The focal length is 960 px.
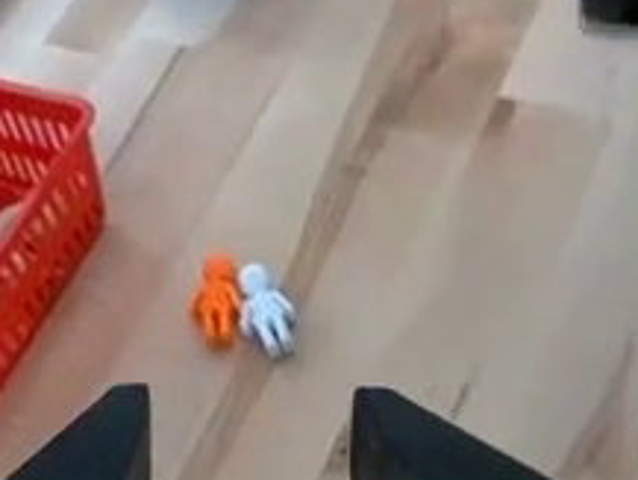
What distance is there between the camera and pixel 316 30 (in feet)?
1.390

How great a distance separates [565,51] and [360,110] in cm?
8.1

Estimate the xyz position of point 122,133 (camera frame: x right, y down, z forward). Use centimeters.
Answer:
(-8.7, -4.7, 41.2)

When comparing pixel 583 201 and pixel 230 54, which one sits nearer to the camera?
pixel 583 201

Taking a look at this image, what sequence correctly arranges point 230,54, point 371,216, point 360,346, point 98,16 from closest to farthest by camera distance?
point 360,346 < point 371,216 < point 230,54 < point 98,16

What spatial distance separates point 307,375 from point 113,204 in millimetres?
118

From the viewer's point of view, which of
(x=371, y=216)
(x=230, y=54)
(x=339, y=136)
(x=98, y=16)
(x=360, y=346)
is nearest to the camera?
(x=360, y=346)

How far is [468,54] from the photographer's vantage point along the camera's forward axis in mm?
398

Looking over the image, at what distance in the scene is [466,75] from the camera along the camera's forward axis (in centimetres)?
39.3

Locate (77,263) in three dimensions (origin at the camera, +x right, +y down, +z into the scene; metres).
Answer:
(-0.096, 0.009, 0.370)

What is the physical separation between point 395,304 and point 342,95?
10.2cm

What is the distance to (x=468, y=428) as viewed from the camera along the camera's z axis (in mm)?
310

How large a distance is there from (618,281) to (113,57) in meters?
0.244

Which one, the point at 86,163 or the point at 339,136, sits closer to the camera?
the point at 86,163

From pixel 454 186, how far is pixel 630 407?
0.101 meters

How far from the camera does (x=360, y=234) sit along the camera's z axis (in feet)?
1.178

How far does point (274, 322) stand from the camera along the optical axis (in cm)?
33.1

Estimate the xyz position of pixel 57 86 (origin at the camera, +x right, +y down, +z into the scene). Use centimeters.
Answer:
(-12.4, -7.2, 43.7)

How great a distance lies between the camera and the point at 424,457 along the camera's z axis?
8.8cm

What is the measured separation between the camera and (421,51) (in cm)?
40.5

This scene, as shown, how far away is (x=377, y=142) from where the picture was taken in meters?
0.381

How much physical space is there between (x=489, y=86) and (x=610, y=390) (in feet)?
0.438

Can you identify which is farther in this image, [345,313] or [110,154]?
[110,154]
